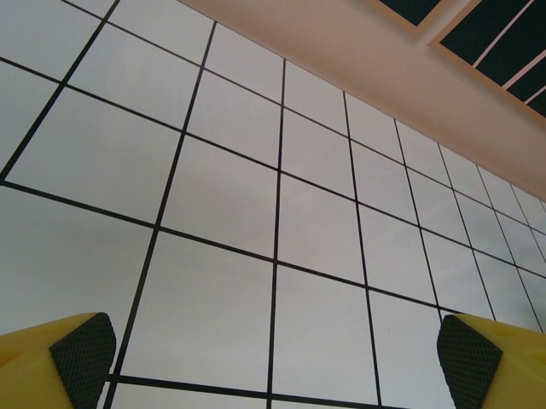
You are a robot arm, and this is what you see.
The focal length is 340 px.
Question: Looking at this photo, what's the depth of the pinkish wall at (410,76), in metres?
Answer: 0.497 metres

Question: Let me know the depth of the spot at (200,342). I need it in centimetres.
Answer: 22.2 centimetres

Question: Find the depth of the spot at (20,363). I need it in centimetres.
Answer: 6.6 centimetres

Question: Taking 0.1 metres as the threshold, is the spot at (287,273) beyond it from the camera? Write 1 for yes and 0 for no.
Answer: 1

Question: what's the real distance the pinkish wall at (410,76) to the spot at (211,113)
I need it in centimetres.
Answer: 32.9 centimetres

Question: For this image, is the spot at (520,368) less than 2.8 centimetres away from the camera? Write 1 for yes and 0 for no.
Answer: 0

